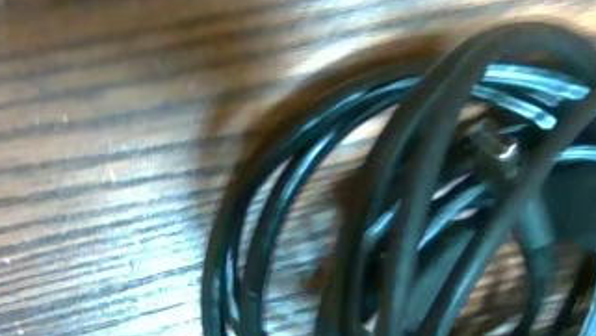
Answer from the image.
The depth of the spot at pixel (244, 86) is 0.122 m.
The vector from the spot at pixel (233, 238) to the spot at pixel (565, 65) has a length of 0.081 m.
The depth at the spot at pixel (247, 114) is 0.124 m.
The segment joining the spot at pixel (244, 86) and the spot at pixel (327, 32) has a length of 0.019 m.
